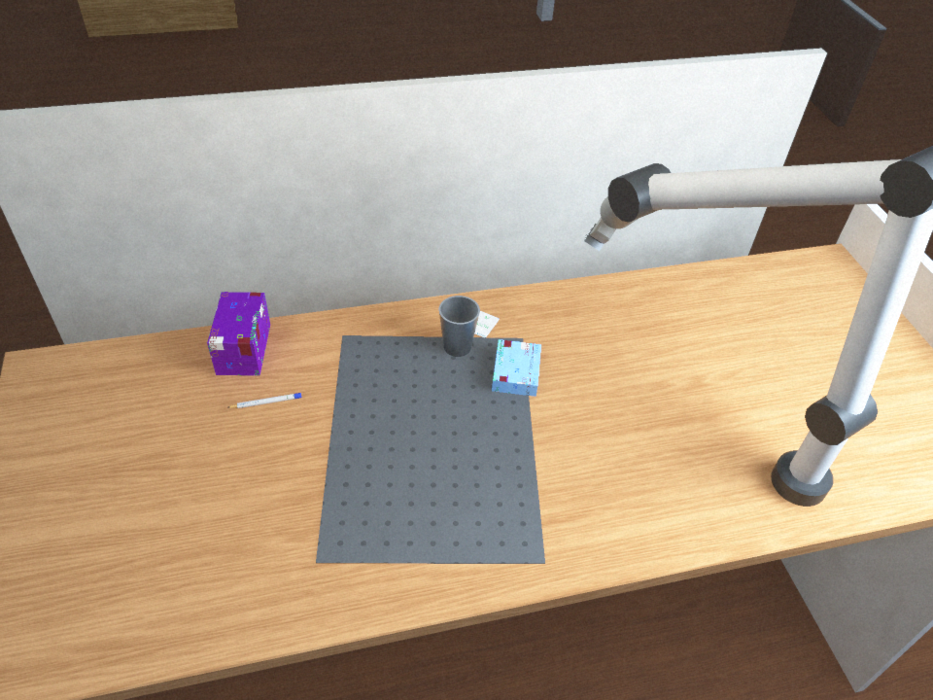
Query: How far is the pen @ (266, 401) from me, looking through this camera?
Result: approx. 4.0 feet
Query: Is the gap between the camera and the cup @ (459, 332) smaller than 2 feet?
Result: no
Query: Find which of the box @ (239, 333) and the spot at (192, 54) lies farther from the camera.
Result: the spot at (192, 54)
